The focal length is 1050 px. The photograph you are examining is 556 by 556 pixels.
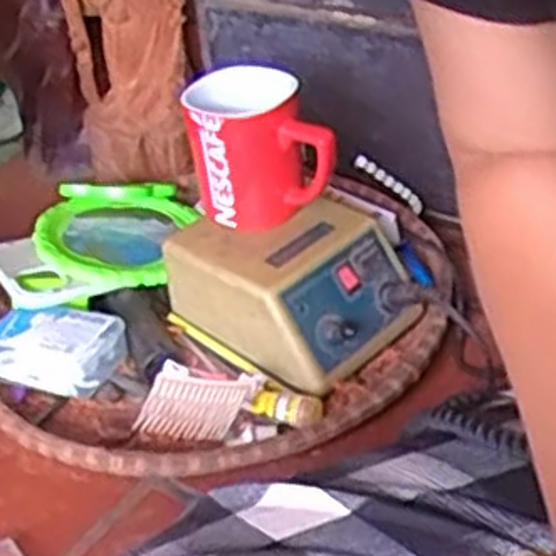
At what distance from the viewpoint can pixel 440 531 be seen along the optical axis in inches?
15.70

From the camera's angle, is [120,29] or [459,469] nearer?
[459,469]

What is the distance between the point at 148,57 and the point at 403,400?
0.351m

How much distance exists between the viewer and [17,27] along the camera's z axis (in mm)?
885

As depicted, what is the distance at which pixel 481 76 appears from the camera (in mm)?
344

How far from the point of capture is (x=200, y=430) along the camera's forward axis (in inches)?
25.60

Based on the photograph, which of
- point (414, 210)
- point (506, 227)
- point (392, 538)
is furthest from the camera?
point (414, 210)

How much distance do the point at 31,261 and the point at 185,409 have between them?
0.171 m

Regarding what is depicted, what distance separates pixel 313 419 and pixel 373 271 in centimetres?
11.6

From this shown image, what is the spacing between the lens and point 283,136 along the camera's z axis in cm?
67.6

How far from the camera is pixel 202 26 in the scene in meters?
0.878

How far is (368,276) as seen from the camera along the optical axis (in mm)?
704

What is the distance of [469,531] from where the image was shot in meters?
0.396

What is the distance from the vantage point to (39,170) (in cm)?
97.5

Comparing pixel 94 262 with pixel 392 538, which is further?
pixel 94 262

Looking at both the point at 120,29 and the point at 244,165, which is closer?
the point at 244,165

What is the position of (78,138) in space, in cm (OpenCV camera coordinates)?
(-17.8, -12.4, 93.4)

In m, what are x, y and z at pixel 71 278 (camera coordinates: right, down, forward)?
(-0.144, 0.000, 0.738)

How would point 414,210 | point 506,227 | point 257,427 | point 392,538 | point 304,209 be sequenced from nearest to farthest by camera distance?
point 506,227 → point 392,538 → point 257,427 → point 304,209 → point 414,210

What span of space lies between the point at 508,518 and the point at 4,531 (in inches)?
13.24

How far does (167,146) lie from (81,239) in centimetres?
13.3

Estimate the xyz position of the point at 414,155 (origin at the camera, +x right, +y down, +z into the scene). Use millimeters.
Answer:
(106, -95, 806)

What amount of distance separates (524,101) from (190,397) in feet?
1.262
